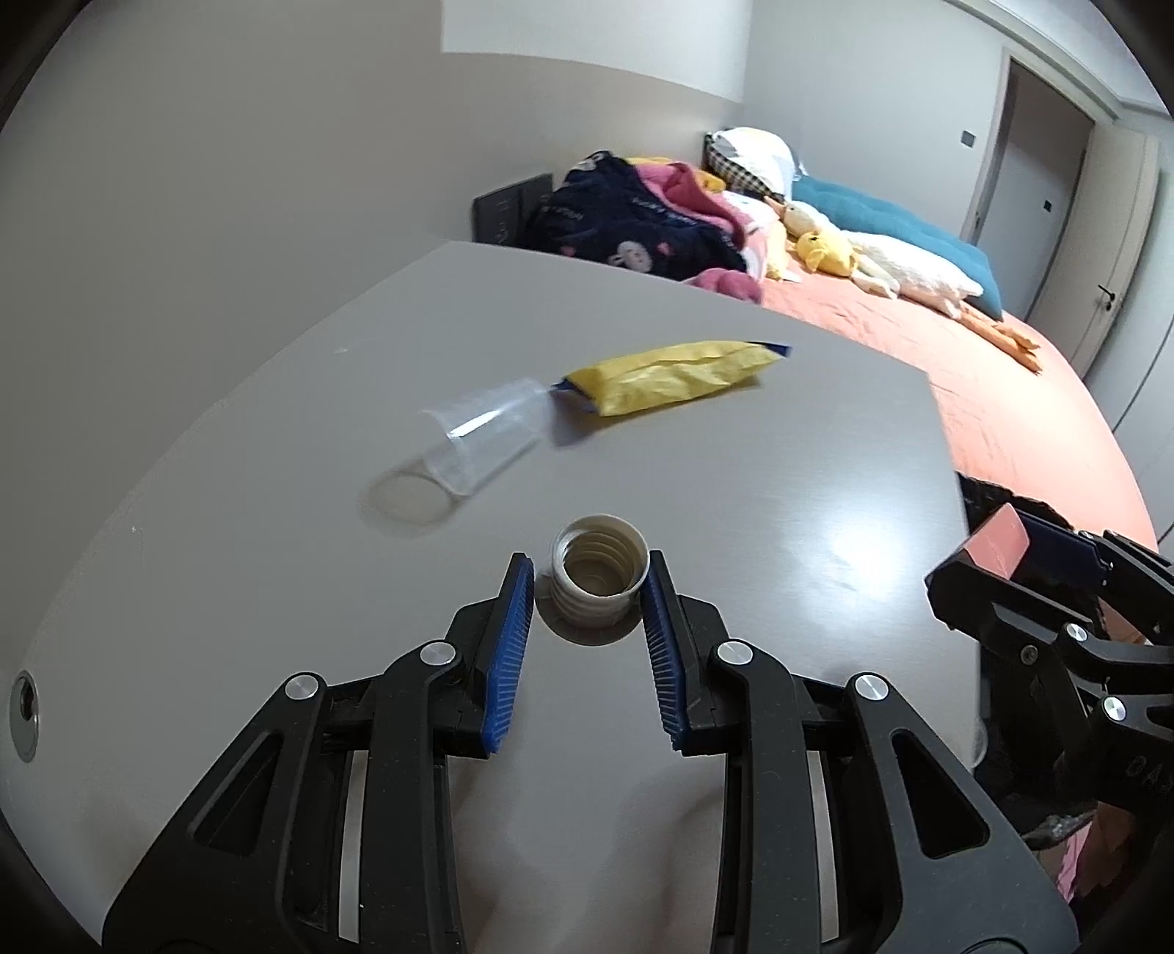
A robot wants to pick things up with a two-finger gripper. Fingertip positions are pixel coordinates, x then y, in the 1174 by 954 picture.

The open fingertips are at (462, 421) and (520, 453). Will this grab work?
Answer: Yes

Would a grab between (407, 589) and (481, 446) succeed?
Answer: No

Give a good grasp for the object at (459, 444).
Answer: [[431, 493], [536, 389]]

